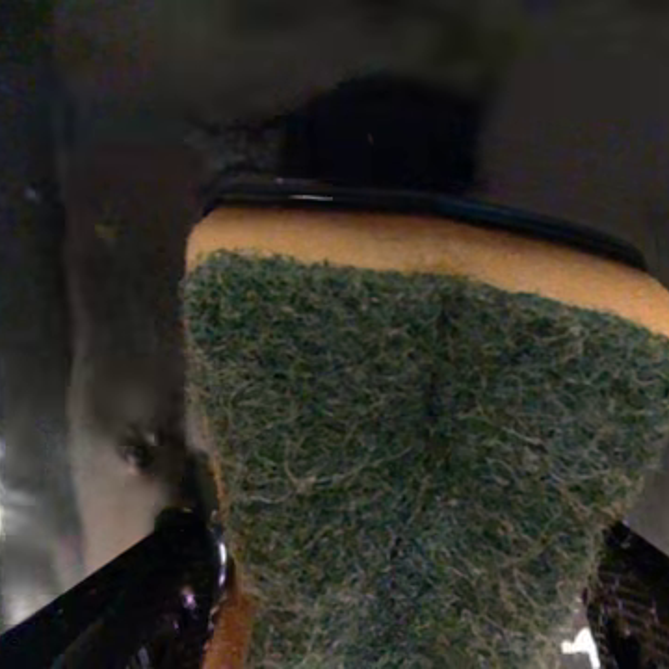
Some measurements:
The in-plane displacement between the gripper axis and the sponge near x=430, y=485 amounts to 0.5 centimetres right and 2.0 centimetres up.
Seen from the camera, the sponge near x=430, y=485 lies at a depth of 7.8 centimetres.
